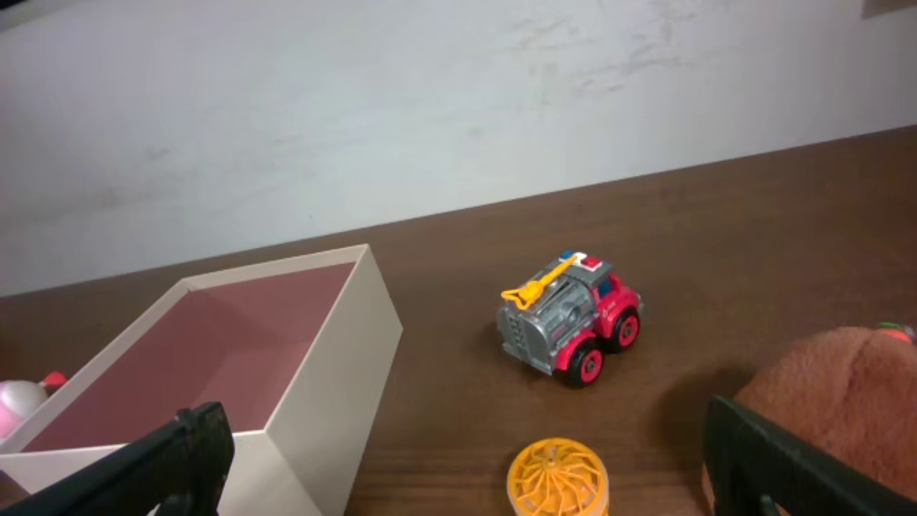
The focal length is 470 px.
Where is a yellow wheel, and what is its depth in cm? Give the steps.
Pixel: (559, 478)
Endpoints: (507, 476), (606, 476)
Size in the image = 606 - 507 = 99 px
Physical size: about 5.1 cm
Depth = focal length * physical size / size in the image = 470 * 5.1 / 99 = 24.2 cm
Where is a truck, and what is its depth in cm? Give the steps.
Pixel: (568, 317)
Endpoints: (522, 361), (615, 275)
Size in the image = sqrt((615 - 522)^2 + (361 - 275)^2) = 127 px
Physical size: about 8.7 cm
Depth = focal length * physical size / size in the image = 470 * 8.7 / 127 = 32.2 cm
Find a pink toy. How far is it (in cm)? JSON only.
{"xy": [23, 394], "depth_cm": 43.9}
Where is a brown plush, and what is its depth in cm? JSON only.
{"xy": [836, 393], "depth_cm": 18.6}
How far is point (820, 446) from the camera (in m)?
0.185
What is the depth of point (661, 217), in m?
0.489
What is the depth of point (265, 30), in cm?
56.0
